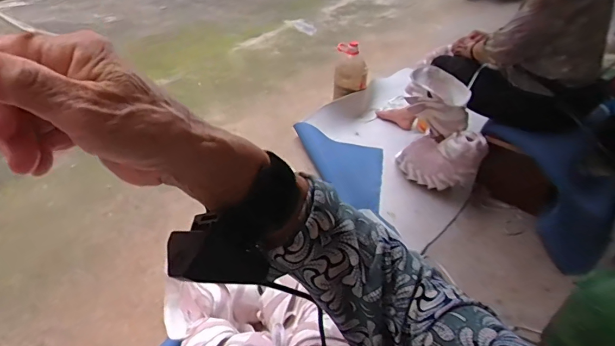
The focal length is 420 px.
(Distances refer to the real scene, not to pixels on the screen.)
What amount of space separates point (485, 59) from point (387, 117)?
0.82 meters

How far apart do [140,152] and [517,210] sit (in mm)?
1610

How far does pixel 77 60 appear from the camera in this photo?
0.21 meters

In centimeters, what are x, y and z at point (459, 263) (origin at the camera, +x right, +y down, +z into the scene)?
(49.6, 29.6, 137.0)

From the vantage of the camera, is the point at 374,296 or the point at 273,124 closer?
the point at 374,296

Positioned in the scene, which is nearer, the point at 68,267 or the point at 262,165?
the point at 262,165

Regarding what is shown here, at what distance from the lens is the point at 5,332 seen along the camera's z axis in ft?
3.67

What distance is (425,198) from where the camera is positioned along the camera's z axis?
5.399 feet

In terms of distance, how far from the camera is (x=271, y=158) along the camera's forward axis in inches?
10.81

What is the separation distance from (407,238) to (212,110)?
1.20m

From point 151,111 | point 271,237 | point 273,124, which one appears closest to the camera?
point 151,111

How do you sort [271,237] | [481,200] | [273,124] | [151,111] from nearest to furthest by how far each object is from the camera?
[151,111] → [271,237] → [481,200] → [273,124]

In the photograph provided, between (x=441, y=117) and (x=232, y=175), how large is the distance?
1373mm

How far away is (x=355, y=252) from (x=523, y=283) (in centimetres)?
123.7

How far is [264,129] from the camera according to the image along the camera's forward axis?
2028mm

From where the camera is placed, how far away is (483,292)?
129.5 centimetres

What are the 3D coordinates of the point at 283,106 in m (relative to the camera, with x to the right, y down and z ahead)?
(-0.130, -0.355, 2.255)

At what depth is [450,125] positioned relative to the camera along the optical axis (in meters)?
1.52

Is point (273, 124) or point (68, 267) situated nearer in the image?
point (68, 267)

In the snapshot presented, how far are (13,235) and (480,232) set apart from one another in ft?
5.39

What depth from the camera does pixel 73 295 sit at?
122.3cm

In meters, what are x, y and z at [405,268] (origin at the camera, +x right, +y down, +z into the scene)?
(0.075, 0.073, 0.321)

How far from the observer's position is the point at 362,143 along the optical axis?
2032 mm
